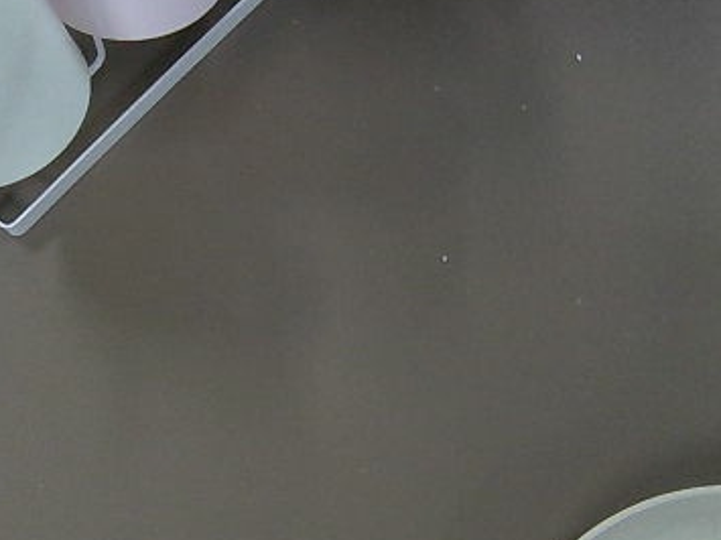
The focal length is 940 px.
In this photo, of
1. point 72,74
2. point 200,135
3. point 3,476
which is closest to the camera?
point 72,74

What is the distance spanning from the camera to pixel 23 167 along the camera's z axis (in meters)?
0.32

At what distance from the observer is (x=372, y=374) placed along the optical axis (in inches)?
15.81

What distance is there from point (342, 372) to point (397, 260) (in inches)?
2.14

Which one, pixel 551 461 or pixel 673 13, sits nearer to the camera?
pixel 551 461

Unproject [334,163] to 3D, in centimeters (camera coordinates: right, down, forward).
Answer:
(-1.2, -4.7, 42.1)

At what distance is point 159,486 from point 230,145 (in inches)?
5.99

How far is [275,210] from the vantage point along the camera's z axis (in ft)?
1.36

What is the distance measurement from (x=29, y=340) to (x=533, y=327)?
21.6cm

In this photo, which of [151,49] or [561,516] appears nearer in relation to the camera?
[561,516]

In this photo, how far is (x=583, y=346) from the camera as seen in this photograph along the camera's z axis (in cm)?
41.0

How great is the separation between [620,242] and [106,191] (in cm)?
22.5

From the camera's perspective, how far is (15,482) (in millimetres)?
382

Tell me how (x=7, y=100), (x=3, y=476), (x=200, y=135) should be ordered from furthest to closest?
(x=200, y=135)
(x=3, y=476)
(x=7, y=100)

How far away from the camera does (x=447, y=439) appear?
1.305 ft

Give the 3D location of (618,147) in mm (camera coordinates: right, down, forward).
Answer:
(112, -53, 430)

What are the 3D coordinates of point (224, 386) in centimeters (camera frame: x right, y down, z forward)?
(-5.8, 5.0, 39.6)

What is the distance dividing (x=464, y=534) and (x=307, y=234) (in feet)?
0.47

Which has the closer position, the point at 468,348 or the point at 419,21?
the point at 468,348

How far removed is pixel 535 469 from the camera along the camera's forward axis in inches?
15.65

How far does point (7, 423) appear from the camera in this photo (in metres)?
0.39

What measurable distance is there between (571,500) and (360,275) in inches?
5.05

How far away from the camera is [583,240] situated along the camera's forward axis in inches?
16.52
